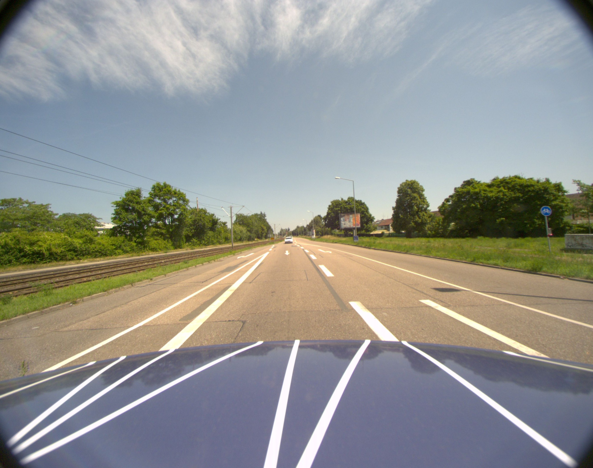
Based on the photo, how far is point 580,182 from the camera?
80.3ft

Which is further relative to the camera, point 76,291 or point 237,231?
point 237,231

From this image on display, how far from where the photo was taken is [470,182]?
127ft

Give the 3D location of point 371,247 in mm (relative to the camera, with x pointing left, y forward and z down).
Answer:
(-8190, 23098, 1187)

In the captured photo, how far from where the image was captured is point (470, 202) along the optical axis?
33170mm

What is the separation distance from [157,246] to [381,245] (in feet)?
106

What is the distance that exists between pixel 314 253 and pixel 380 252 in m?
6.06

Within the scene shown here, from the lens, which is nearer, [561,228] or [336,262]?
[336,262]

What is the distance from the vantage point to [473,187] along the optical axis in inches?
1375

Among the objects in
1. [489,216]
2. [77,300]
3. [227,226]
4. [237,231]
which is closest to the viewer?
[77,300]

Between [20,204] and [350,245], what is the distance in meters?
88.6

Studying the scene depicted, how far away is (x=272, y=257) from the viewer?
16741mm

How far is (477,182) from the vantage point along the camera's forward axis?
35693 millimetres

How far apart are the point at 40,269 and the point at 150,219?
14.0 metres

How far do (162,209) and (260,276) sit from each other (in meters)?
31.6

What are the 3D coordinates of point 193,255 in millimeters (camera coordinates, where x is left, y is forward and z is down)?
(12221, 24524, 2260)

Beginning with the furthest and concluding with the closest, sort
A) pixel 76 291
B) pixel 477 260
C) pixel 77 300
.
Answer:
pixel 477 260, pixel 76 291, pixel 77 300

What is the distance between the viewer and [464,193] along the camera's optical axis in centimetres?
3517

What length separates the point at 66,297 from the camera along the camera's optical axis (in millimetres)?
6487

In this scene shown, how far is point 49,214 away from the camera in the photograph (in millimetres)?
56825

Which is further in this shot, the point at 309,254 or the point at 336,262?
the point at 309,254

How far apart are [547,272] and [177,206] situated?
40332mm

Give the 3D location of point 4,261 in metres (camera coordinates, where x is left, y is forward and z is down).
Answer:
(22.36, 15.86, 1.90)
